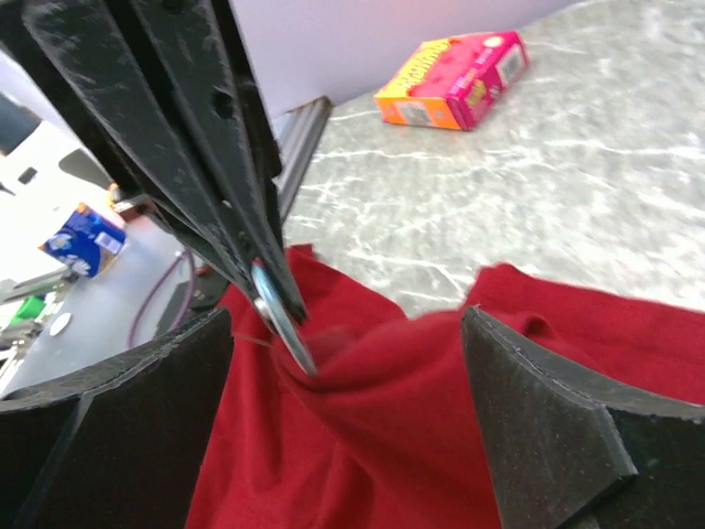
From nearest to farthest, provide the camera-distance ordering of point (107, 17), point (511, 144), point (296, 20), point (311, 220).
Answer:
point (107, 17), point (511, 144), point (311, 220), point (296, 20)

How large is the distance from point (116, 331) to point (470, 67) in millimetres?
558

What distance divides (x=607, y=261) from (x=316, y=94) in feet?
1.796

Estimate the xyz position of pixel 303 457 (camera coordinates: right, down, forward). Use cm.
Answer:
(-4.1, 14.0, 30.8)

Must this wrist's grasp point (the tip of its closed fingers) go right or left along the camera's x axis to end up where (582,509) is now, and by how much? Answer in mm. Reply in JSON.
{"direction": "right", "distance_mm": 42}

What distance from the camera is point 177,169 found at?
145 millimetres

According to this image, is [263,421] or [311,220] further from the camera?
[311,220]

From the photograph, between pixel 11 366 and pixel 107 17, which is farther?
pixel 11 366

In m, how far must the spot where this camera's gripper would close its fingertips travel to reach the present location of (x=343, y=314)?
0.226

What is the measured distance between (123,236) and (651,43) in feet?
2.661

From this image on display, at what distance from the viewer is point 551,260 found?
0.987 feet

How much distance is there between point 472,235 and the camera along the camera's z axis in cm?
35.5

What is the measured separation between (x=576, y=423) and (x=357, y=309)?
300 millimetres

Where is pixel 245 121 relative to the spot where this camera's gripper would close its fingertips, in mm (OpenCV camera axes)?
(-43, -77, 30)

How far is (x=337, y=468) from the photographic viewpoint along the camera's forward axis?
28.0 centimetres

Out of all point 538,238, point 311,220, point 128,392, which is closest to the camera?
point 128,392

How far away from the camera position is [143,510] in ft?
0.298

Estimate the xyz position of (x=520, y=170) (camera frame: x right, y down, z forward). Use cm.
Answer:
(13.6, -7.9, 36.9)

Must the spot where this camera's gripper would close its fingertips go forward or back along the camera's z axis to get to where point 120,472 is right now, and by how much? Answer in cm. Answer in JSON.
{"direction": "back", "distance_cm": 6.7}

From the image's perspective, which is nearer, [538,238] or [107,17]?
[107,17]

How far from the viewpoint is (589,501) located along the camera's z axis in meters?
0.067

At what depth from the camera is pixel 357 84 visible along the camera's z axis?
2.159 ft

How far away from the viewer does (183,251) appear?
2.029 feet

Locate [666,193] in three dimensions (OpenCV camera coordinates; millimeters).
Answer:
(203, -46, 284)

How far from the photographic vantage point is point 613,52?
0.396 metres

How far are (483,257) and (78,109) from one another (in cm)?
27.2
